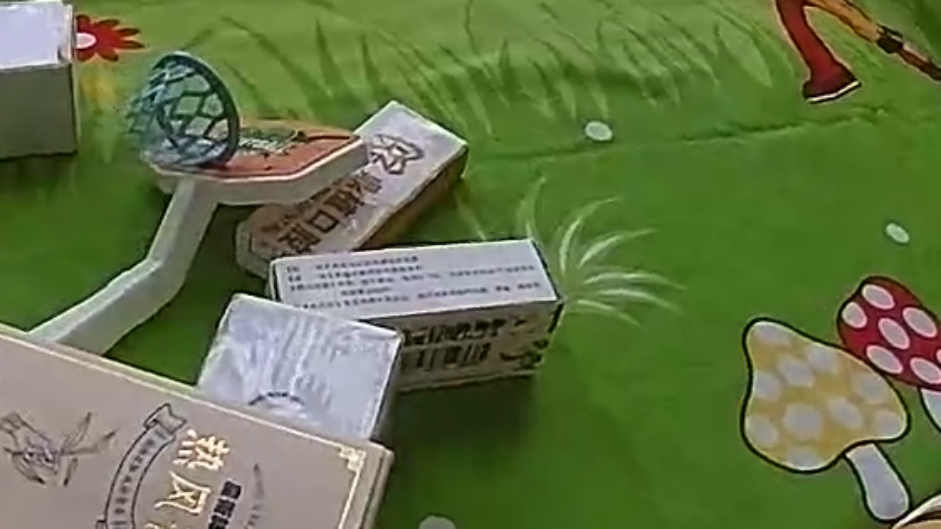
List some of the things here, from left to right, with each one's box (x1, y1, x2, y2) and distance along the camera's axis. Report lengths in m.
1. small white box: [197, 294, 403, 440]; 0.226 m
2. small white box: [235, 102, 467, 275]; 0.317 m
3. small white box: [271, 240, 563, 391]; 0.258 m

